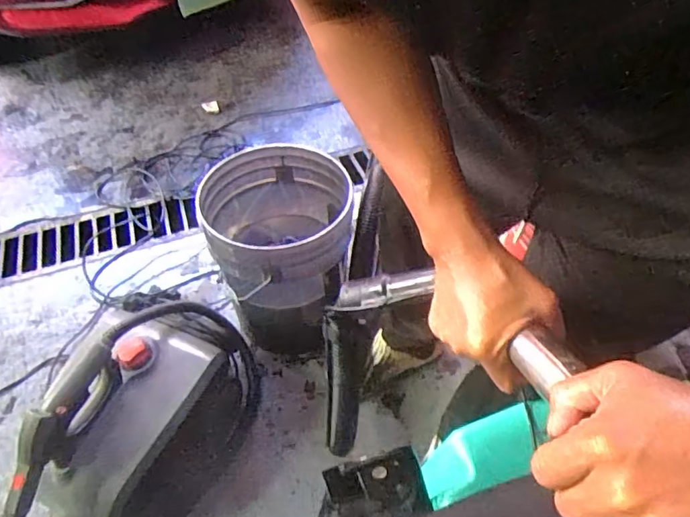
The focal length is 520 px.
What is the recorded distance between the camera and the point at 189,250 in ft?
4.872

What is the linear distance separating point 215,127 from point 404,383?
116.6cm

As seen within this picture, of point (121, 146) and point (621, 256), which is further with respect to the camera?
point (121, 146)

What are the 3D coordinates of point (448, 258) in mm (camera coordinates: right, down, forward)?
(90, 0, 458)

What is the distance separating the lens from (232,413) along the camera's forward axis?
3.613ft

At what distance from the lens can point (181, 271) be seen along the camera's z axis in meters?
1.428

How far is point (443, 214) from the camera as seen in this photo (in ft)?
1.472

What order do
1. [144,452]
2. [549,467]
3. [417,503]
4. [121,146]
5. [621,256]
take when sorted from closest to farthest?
[549,467] → [621,256] → [417,503] → [144,452] → [121,146]

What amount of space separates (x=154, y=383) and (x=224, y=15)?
1.846 metres

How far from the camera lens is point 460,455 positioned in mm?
655

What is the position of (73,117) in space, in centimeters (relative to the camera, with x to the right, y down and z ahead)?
(-97.0, -50.5, 184.4)

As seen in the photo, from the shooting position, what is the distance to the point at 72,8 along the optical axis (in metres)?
1.688

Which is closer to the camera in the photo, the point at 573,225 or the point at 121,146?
the point at 573,225

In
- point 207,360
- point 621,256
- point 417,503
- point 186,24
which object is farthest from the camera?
point 186,24

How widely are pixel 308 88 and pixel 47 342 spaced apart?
1318 mm

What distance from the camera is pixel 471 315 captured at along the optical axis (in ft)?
1.444

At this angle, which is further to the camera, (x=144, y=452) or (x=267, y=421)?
(x=267, y=421)

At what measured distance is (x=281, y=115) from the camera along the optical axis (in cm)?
192.2

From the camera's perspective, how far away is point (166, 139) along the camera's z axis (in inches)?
70.61

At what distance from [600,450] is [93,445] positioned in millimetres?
824

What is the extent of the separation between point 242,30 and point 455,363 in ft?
5.675

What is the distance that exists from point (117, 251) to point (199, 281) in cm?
27.5

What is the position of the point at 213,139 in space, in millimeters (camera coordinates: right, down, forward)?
(-457, -411, 1802)
